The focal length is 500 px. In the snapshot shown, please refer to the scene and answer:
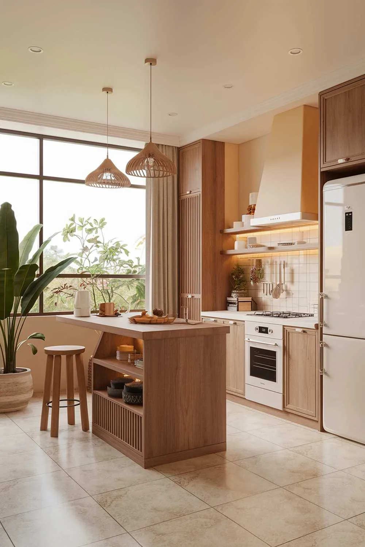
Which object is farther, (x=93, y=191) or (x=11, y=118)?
(x=93, y=191)

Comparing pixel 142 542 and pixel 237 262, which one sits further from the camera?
pixel 237 262

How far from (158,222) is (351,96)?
2.89 m

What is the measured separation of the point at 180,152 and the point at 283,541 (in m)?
4.88

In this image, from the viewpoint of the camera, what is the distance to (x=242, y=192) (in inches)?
241

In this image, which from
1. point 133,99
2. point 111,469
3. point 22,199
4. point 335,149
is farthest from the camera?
point 22,199

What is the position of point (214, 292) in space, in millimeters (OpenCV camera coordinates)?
(378, 227, 5961)

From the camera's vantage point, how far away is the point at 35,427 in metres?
4.30

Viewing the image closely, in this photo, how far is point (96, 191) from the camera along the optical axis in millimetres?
6703

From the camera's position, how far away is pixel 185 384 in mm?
3492

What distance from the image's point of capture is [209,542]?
241 cm

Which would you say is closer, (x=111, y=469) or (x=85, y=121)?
(x=111, y=469)

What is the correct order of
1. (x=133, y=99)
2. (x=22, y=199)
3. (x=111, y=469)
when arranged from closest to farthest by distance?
(x=111, y=469), (x=133, y=99), (x=22, y=199)

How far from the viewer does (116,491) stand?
2.98m

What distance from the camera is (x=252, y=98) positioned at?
16.1 ft

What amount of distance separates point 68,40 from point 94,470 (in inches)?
119

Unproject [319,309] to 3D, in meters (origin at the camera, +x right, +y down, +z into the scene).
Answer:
(1.16, 0.31, 4.26)

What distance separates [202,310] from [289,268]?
1.14m

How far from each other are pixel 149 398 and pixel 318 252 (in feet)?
7.95

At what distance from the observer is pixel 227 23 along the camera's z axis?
3432 millimetres

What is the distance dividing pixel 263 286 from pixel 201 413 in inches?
96.5

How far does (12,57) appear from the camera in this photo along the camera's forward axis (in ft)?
13.1

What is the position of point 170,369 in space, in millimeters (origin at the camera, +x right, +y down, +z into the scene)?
(-81, 652, 3430)
